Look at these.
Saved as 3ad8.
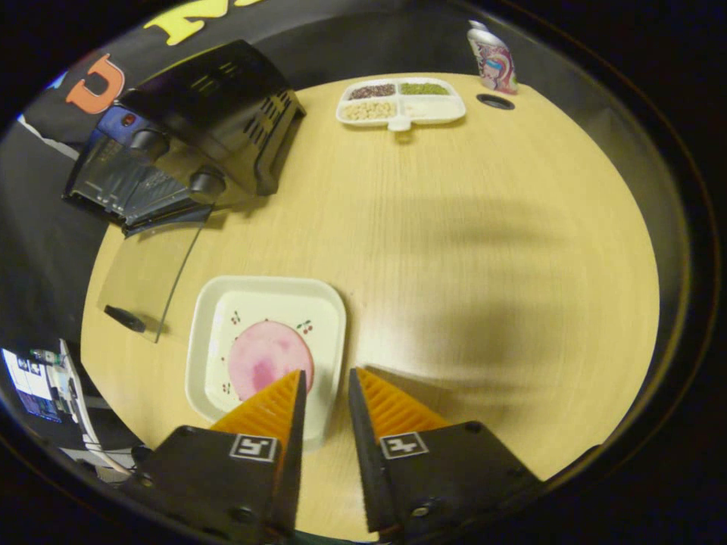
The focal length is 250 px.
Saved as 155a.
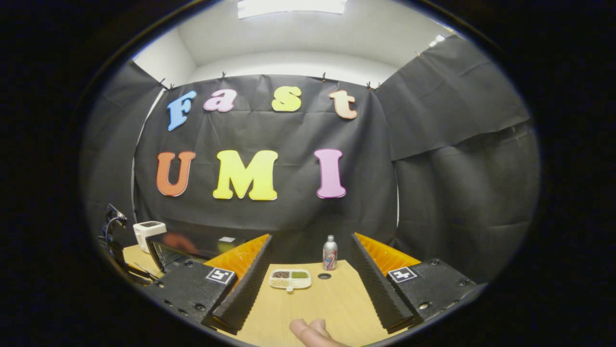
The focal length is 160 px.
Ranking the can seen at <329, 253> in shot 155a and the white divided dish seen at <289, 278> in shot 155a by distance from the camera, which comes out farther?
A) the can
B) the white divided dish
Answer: A) the can
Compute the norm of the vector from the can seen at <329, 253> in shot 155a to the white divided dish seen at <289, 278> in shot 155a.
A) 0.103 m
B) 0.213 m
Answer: B) 0.213 m
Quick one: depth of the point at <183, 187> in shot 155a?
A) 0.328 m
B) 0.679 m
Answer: B) 0.679 m
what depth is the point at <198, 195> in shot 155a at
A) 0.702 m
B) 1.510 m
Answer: A) 0.702 m
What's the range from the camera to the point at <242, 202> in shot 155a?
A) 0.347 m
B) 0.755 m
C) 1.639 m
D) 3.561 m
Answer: B) 0.755 m
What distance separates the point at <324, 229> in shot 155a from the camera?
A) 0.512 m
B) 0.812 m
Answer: B) 0.812 m
